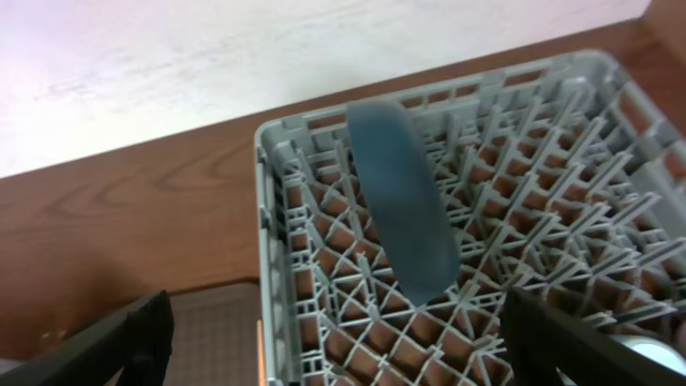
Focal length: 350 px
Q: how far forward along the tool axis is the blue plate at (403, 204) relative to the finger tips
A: 14.5 cm.
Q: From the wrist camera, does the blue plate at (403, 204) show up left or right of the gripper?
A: Right.
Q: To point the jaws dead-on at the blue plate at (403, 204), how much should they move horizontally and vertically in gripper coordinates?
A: Right: 4.3 cm and down: 3.8 cm.
